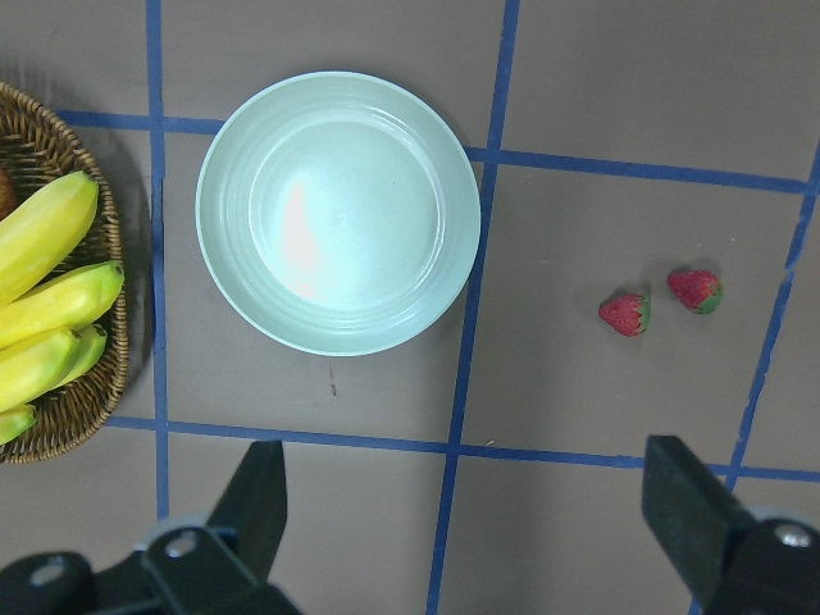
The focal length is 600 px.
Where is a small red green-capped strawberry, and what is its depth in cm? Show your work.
Pixel: (624, 313)
Endpoints: (600, 315), (650, 315)
Apparent size = 650 - 600 = 50 px
Real size ~ 3.6 cm
Distance = focal length * real size / apparent size = 600 * 3.6 / 50 = 43.2 cm
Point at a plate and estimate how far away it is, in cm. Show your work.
Pixel: (340, 212)
Endpoints: (196, 213), (479, 213)
Apparent size = 479 - 196 = 283 px
Real size ~ 19.6 cm
Distance = focal length * real size / apparent size = 600 * 19.6 / 283 = 41.6 cm
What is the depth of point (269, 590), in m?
0.081
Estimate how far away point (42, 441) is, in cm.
45.7
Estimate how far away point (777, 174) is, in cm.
43.7
